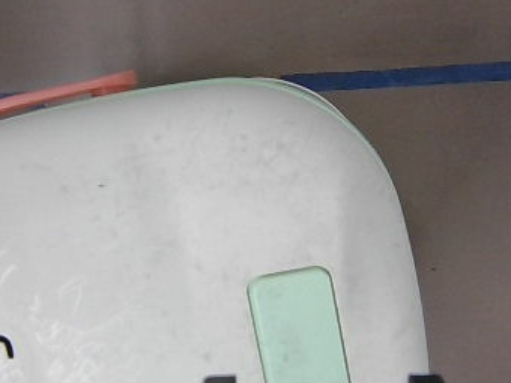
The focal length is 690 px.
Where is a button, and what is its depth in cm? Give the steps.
Position in the image: (298, 341)
Edges: (257, 349), (341, 334)
Apparent size = sqrt((341 - 257)^2 + (349 - 334)^2) = 85 px
Actual size ≈ 2.6 cm
Distance from the camera = focal length * actual size / apparent size = 690 * 2.6 / 85 = 21.1 cm
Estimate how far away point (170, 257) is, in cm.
21.1
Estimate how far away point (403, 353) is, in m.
0.219
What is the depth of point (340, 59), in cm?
38.2
